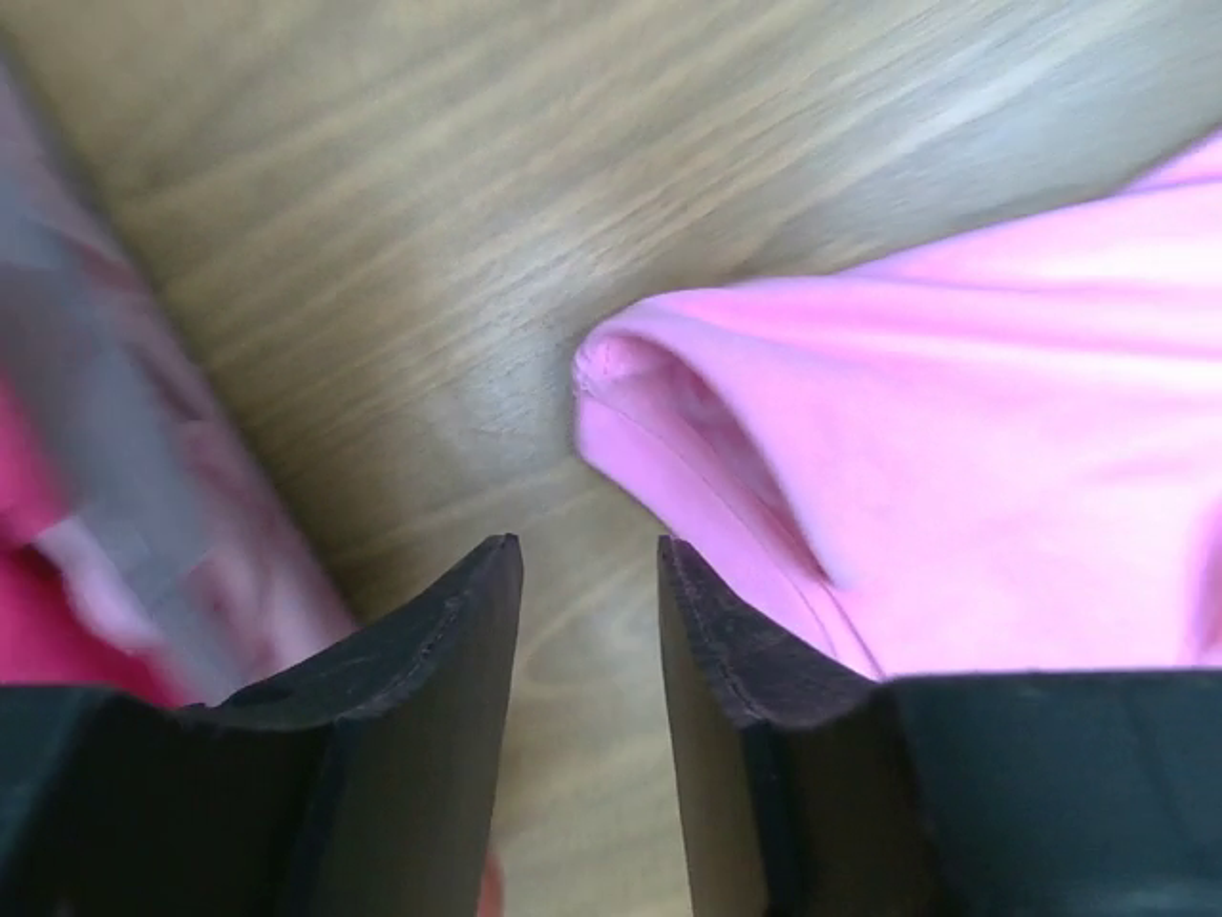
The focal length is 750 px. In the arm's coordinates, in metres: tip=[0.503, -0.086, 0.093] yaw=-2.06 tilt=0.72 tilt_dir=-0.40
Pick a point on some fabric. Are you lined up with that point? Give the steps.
Fabric: at (944, 453)
Where the gripper would land if it went straight down: (611, 493)
Offset right in the image ≈ 0.086 m
Offset up in the image ≈ 0.012 m
Image right, in the arm's axes = (cos(yaw), sin(yaw)) = (cos(-2.06), sin(-2.06)) = (-0.470, -0.883)
Image up, in the arm's axes = (-sin(yaw), cos(yaw)) = (0.883, -0.470)
Move = offset right · image right + offset up · image up = 0.086 · (-0.470, -0.883) + 0.012 · (0.883, -0.470) = (-0.030, -0.082) m
Target = tip + move = (0.503, -0.086) + (-0.030, -0.082) = (0.473, -0.168) m
Distance to move = √((-0.030)² + (-0.082)²) = 0.087 m
Lined up (within 0.02 m)? 0.087 ≥ 0.02, so no
